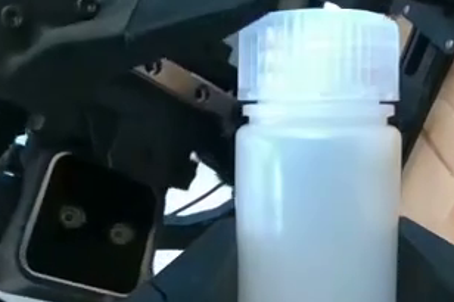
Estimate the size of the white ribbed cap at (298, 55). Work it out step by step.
Physical span ≈ 3.1 cm
Edge pixels: (239, 55), (398, 55)
Span in the image = 398 − 239 = 159 px
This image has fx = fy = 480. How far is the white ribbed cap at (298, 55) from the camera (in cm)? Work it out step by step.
Distance from the camera = focal length × physical span / span in the image = 480 × 3.1 / 159 = 9.4 cm
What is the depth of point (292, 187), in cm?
8.9
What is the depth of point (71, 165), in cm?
14.0
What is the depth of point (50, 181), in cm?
13.7
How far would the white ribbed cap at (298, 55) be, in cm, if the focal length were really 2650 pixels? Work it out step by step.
Distance from the camera = focal length × physical span / span in the image = 2650 × 3.1 / 159 = 51.7 cm
